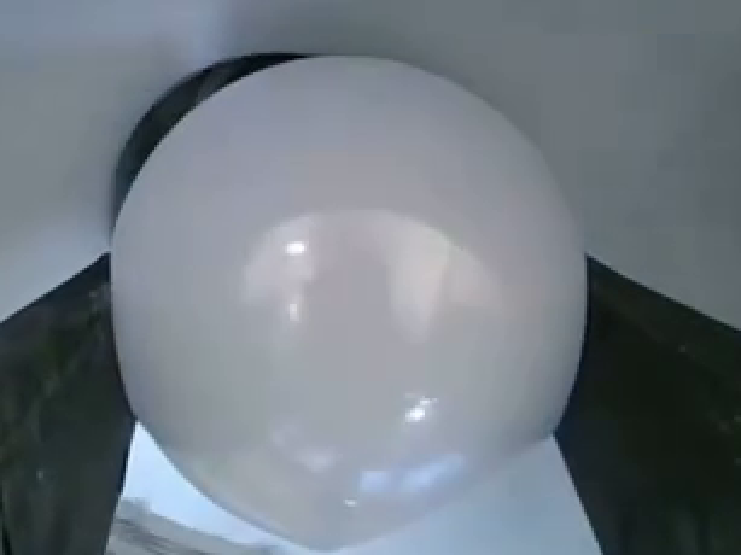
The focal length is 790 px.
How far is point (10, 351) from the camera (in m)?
0.076
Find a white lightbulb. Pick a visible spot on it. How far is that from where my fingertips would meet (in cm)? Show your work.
Where the fingertips would meet: pixel (348, 296), depth ≈ 10.9 cm
White lightbulb: pixel (341, 305), depth ≈ 7.5 cm
Forward = object depth − fingertip depth = 7.5 − 10.9 = -3.4 cm
Right of the fingertips ≈ -0.4 cm
Down from the fingertips ≈ -0.5 cm
Distance = √(forward² + right² + down²) = √((-3.4)² + (-0.4)² + (-0.5)²) = 3.5 cm
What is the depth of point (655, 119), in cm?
9.2
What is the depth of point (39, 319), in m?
0.083
